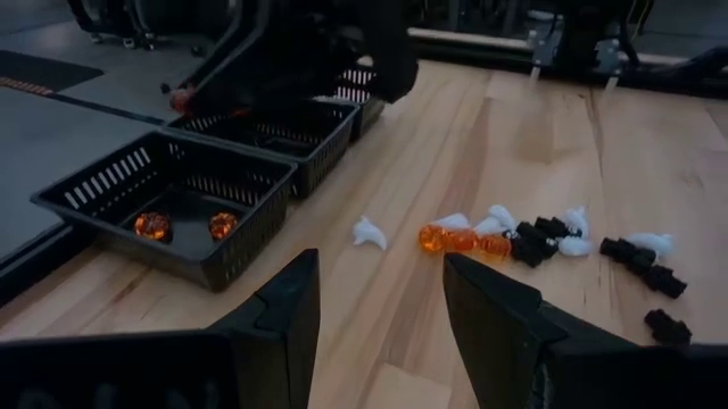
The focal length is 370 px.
Teleop here, how wide is the black basket at 173,176 so I can set the jaws (centimeters)? A rough figure will do. Digits only.
Answer: 16
distance from camera to the black basket at 173,176 (centimeters)? A rough figure will do. Digits only.
Answer: 34
